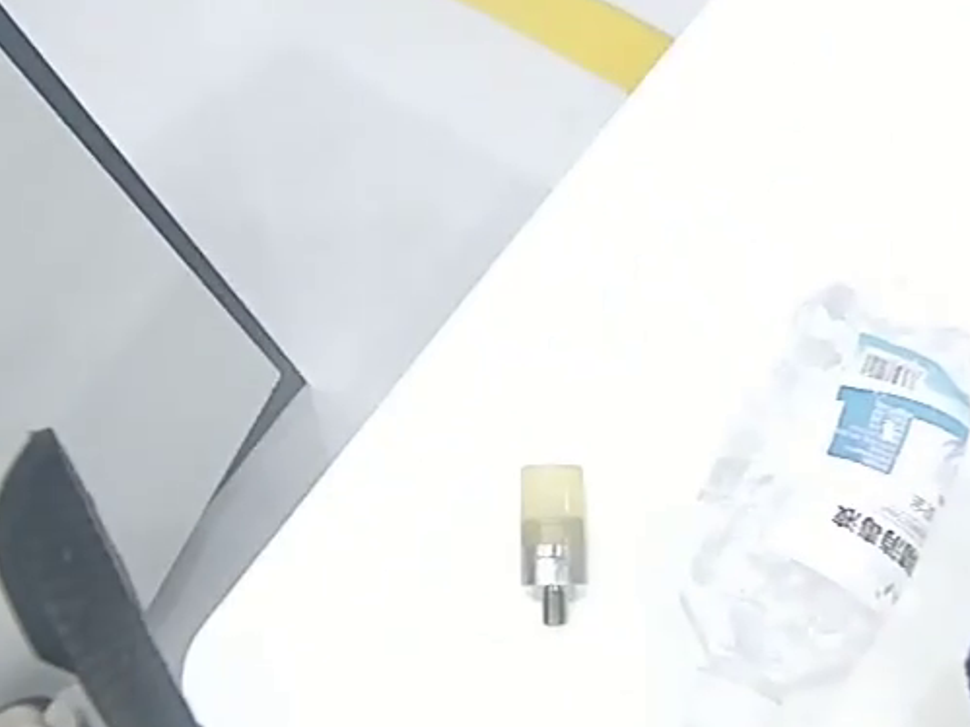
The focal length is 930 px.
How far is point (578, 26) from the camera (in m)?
1.182
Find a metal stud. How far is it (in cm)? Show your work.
Location: (553, 541)
Endpoints: (554, 465), (554, 626)
Apparent size = 626 - 465 = 161 px
Real size: about 6.1 cm
Depth = focal length * real size / apparent size = 930 * 6.1 / 161 = 35.2 cm
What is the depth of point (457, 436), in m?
0.381
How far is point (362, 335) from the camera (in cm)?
106.4
